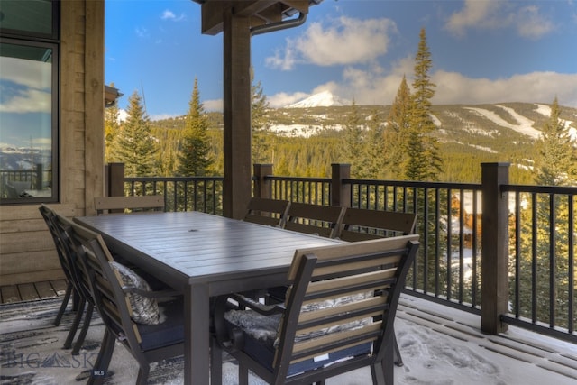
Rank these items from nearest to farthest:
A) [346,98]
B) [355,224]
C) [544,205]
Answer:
1. [355,224]
2. [544,205]
3. [346,98]

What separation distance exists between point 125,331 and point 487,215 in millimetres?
2382

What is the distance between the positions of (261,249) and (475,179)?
25.3 m

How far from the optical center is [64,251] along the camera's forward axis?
8.52 feet

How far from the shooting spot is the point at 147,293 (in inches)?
67.6

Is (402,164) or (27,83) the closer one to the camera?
(27,83)

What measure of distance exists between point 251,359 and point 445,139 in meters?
26.6

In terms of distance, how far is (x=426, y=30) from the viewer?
26.8 meters

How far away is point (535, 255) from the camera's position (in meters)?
3.05

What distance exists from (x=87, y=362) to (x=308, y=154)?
70.0ft

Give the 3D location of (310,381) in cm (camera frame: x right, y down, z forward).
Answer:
(8, 66, 159)

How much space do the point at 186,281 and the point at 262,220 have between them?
1.85m

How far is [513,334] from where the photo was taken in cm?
301

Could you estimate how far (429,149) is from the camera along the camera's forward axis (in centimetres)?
2711

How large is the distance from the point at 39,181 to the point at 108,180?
640mm

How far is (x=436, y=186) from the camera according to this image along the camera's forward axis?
346 cm

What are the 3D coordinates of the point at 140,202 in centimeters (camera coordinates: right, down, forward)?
(-123, 8, 380)

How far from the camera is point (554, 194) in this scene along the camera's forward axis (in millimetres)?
2750

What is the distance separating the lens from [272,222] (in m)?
3.38

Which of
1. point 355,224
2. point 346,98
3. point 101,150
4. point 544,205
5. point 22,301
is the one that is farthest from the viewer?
point 346,98

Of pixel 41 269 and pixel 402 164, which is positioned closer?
pixel 41 269

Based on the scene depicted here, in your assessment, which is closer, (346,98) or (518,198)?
(518,198)

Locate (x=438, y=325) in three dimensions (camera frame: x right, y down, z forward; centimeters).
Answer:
(103, 91, 315)
